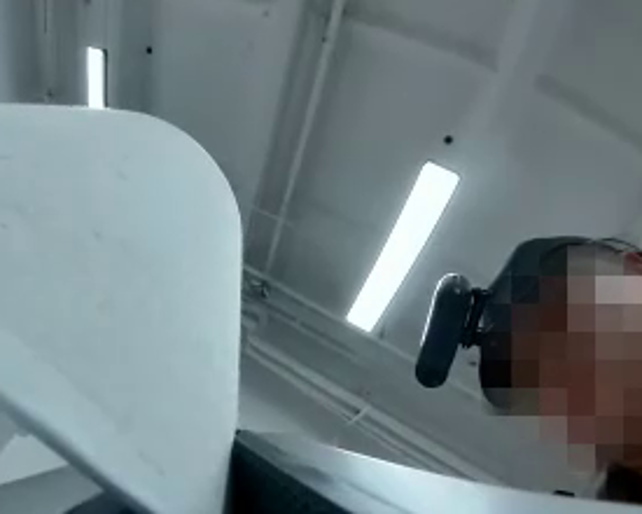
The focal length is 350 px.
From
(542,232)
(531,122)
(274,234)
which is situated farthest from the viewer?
(274,234)

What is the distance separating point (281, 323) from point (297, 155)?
1607mm

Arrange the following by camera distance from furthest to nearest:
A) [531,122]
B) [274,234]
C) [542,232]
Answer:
1. [274,234]
2. [542,232]
3. [531,122]

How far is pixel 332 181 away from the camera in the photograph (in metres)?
2.781

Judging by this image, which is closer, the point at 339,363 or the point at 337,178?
the point at 337,178

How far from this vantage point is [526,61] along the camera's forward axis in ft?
6.587

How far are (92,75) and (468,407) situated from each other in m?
4.314

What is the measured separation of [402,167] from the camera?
2.579m

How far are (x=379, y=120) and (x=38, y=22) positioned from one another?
336.5cm

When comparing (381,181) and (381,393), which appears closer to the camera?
(381,181)

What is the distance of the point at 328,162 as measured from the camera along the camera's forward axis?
107.15 inches

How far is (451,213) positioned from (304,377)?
5.585 feet

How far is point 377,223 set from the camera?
2845mm

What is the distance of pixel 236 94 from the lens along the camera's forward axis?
2.606 m

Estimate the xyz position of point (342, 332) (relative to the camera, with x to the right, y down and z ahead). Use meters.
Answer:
(0.205, 0.701, 3.298)

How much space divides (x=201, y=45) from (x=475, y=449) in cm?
443.1

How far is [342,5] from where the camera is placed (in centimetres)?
199.9

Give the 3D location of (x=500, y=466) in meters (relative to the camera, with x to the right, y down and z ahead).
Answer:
(1.889, 2.044, 3.244)

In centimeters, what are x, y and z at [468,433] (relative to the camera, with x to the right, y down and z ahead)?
(148.8, 168.2, 328.2)

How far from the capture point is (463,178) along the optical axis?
2499mm

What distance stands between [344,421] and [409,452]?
58.7cm

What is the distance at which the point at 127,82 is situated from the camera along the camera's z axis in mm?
2651
